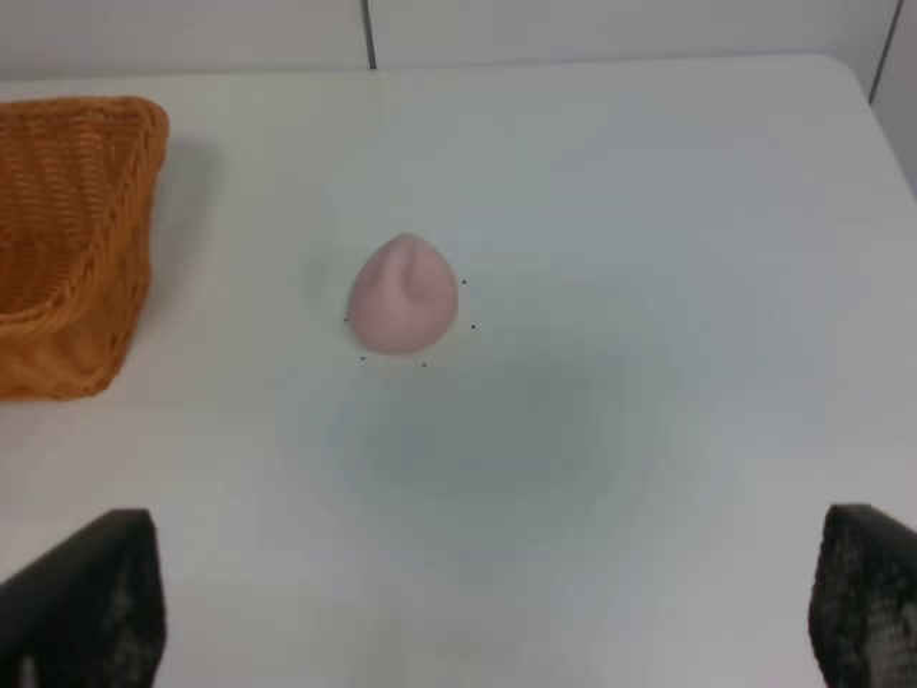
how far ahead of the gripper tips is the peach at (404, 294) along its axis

~351 millimetres.

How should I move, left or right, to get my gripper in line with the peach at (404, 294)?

Left.

